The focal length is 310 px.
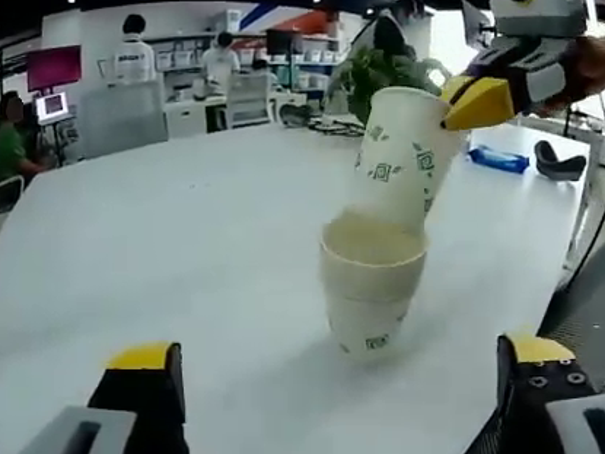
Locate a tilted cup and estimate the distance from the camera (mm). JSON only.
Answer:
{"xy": [401, 164], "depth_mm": 169}

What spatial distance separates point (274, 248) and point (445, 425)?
0.946ft

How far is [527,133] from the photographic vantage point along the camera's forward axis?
1257 millimetres

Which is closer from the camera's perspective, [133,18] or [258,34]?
[133,18]

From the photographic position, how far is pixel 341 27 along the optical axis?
535.5 cm

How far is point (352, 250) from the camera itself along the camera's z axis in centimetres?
19.6

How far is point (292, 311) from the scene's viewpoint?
0.973 ft

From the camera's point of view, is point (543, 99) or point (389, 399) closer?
point (543, 99)

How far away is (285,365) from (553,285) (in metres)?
0.32

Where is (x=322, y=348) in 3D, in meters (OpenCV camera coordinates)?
(0.016, 0.105, 0.253)

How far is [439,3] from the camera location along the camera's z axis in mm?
4494

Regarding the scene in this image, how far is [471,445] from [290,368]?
154 mm

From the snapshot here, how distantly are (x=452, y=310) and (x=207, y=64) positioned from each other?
14.091ft

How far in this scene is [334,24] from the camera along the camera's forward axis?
5384 millimetres

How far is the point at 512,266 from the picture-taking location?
1.069 feet

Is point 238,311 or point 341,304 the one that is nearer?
point 341,304

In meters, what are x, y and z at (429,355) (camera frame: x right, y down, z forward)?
(0.105, 0.113, 0.232)

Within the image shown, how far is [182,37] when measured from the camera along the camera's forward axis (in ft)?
13.92
